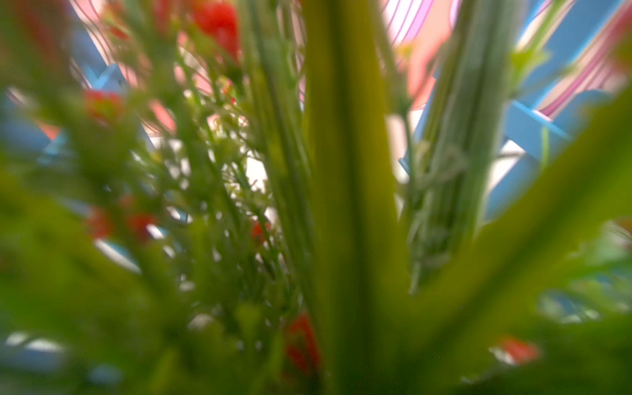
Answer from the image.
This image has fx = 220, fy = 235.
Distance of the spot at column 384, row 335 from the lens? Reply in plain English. The estimated depth of the spot at column 384, row 335 from the camera is 2.0 inches.
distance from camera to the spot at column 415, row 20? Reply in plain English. The spot at column 415, row 20 appears at a camera distance of 14.4 inches.
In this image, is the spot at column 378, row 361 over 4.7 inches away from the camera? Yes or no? no
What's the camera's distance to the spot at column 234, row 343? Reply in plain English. The spot at column 234, row 343 sits 2.8 inches from the camera.
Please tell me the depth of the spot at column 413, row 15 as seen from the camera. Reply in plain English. The distance between the lens and the spot at column 413, row 15 is 14.2 inches.
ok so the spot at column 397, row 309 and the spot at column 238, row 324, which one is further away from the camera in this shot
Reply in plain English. Between the spot at column 397, row 309 and the spot at column 238, row 324, the object deeper in the scene is the spot at column 238, row 324.
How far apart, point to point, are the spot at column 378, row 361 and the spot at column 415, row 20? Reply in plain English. A straight line from the spot at column 378, row 361 to the spot at column 415, row 20 would be 18.2 inches long.
